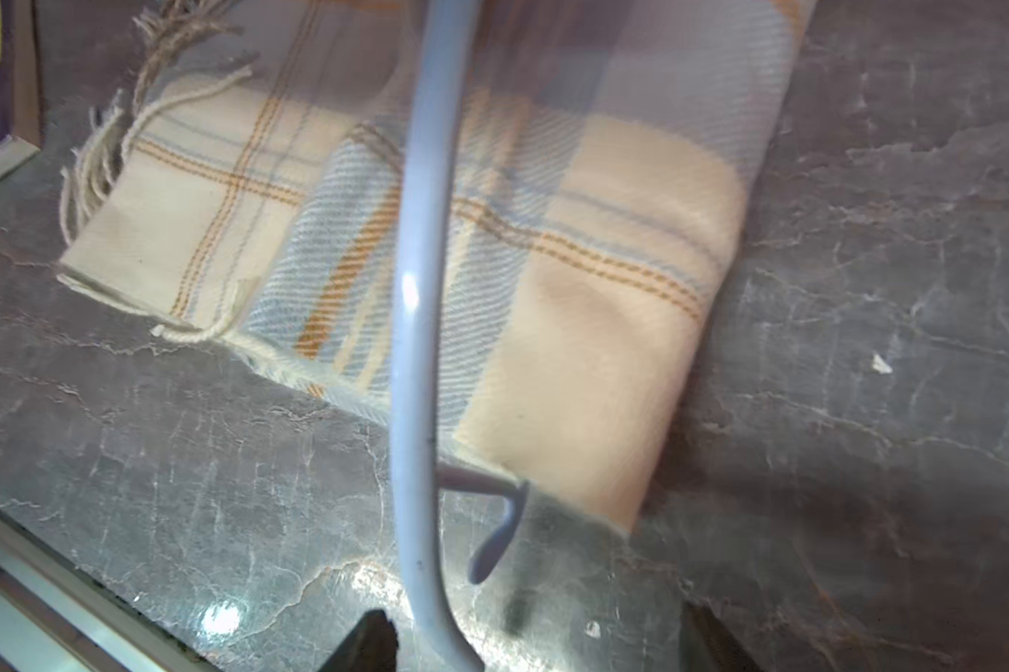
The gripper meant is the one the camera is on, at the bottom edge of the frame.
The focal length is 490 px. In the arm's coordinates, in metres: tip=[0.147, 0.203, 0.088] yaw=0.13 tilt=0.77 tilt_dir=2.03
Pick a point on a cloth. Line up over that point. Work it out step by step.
Cloth: at (636, 40)
Going straight down, the gripper lands at: (603, 578)
Offset right in the picture ~ 0.024 m
Offset up in the picture ~ 0.165 m
Picture right, in the arm's axes = (cos(yaw), sin(yaw)) = (cos(0.13), sin(0.13)) = (0.992, 0.130)
Picture up, in the arm's axes = (-sin(yaw), cos(yaw)) = (-0.130, 0.992)
Move = offset right * picture right + offset up * picture up = 0.024 * (0.992, 0.130) + 0.165 * (-0.130, 0.992) = (0.002, 0.167) m
Target = tip + move = (0.147, 0.203) + (0.002, 0.167) = (0.149, 0.370) m
Length of the move = sqrt(0.002**2 + 0.167**2) = 0.167 m
Lined up before the move (within 0.02 m)? 0.167 >= 0.02, so no
